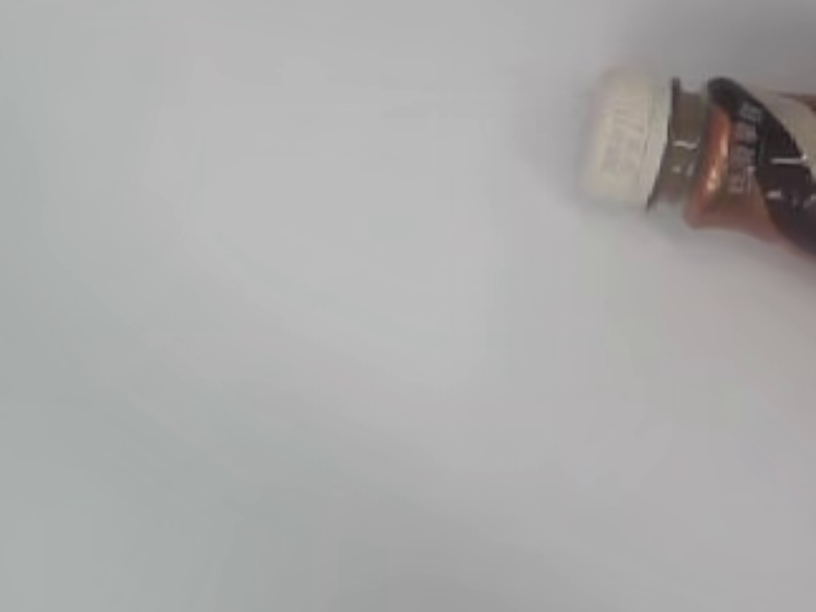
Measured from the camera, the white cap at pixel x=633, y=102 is 30.2 cm away.
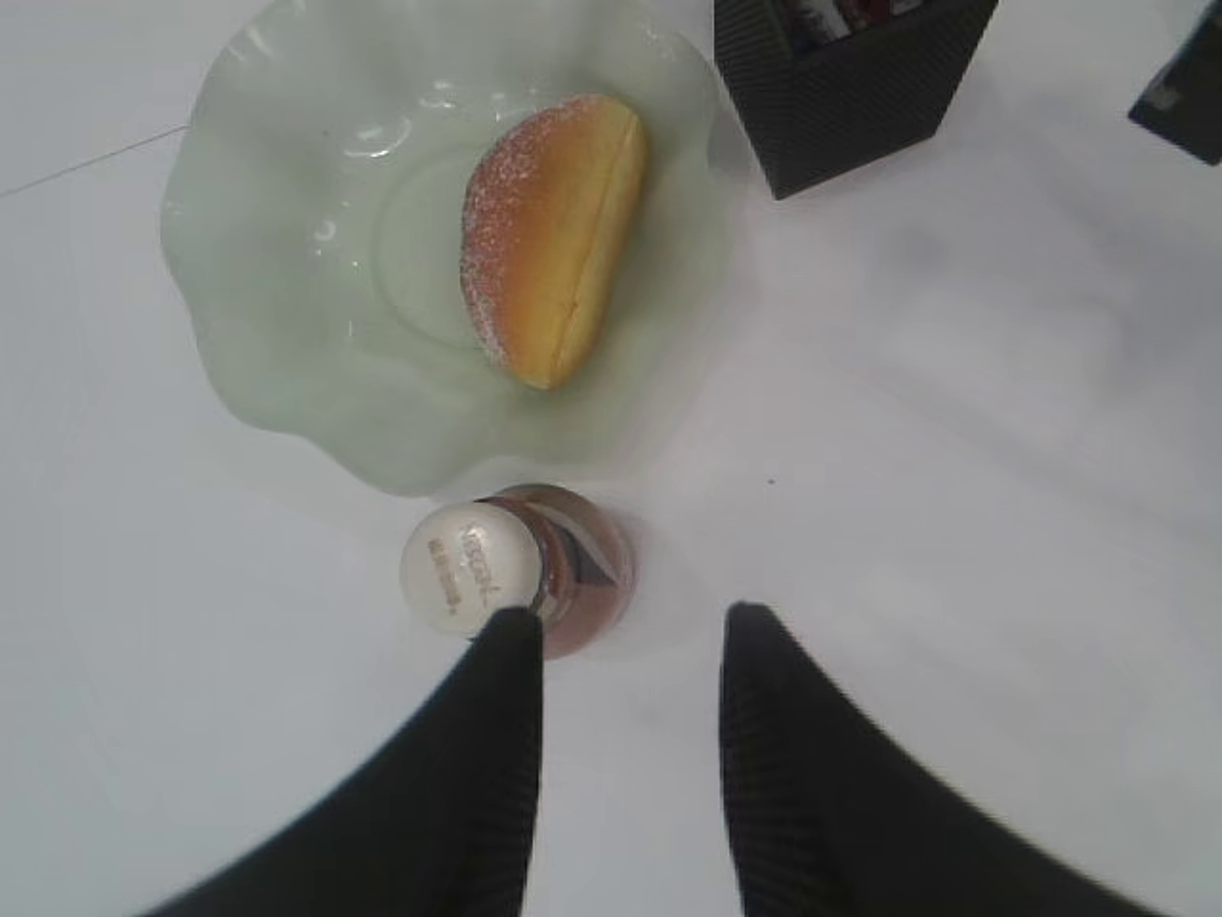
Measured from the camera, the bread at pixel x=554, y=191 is 34.1 cm away.
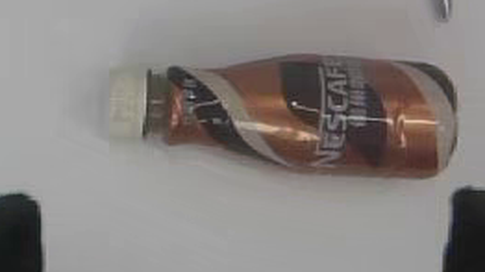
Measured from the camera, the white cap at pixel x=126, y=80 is 41.7 cm away.
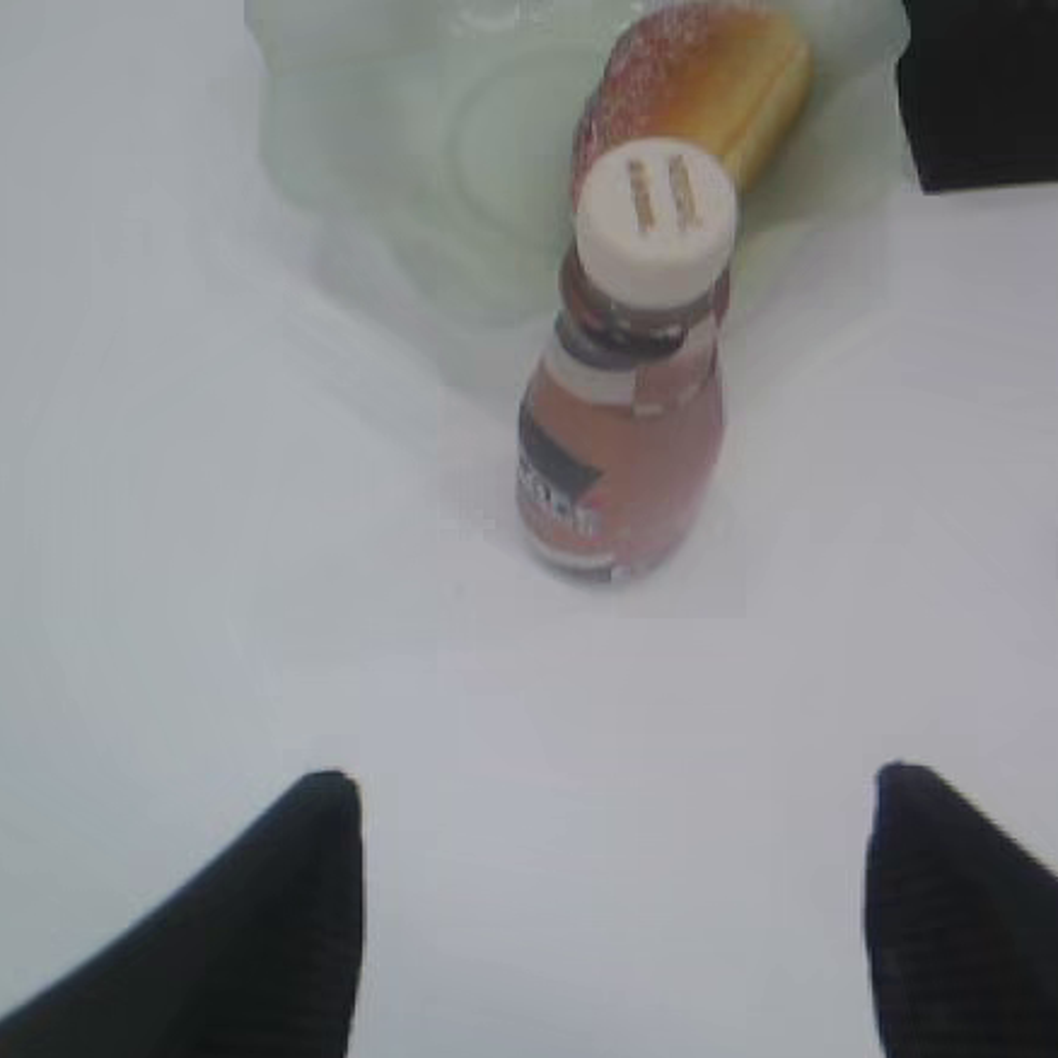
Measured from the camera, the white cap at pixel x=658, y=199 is 23.3 cm away.
